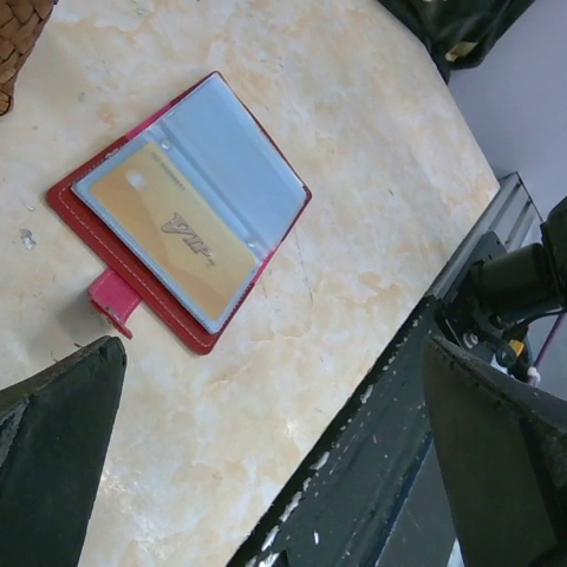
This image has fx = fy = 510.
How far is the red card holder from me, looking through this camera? 23.4 cm
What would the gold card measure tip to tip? 8.6 cm
